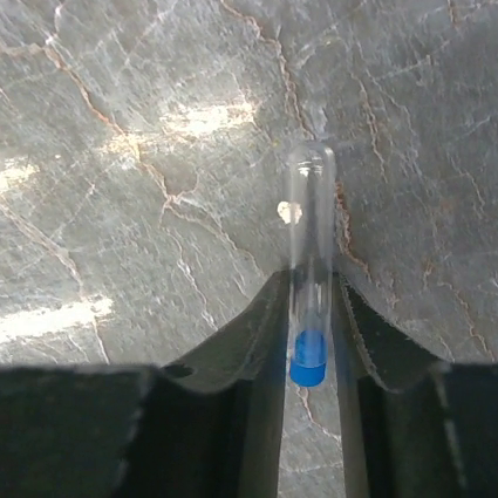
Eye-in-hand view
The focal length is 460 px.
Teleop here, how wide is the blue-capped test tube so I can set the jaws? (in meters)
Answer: about 0.013 meters
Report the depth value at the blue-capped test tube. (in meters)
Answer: about 0.133 meters
